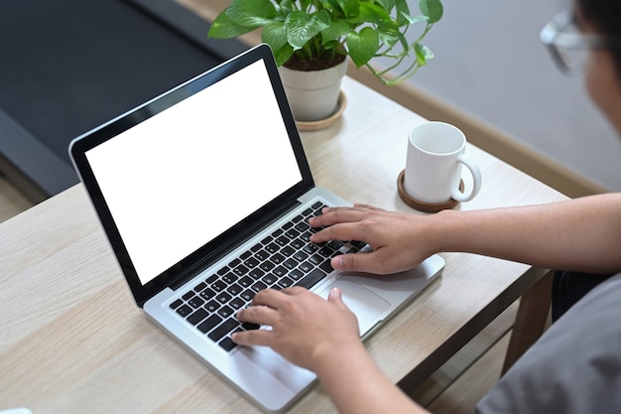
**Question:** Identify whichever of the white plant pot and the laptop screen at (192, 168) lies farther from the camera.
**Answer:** For the white plant pot versus the laptop screen at (192, 168), the deeper object is the white plant pot.

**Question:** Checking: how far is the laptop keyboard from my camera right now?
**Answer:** The distance from the camera to the laptop keyboard comes out to 1.46 m.

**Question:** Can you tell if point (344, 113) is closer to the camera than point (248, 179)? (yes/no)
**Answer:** no

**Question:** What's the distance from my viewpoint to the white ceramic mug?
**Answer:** The range from the camera to the white ceramic mug is 1.55 m.

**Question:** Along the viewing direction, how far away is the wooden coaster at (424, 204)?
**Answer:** From where the picture was taken, the wooden coaster at (424, 204) is about 1.59 m away.

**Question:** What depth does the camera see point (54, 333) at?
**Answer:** The range from the camera to point (54, 333) is 1.43 m.

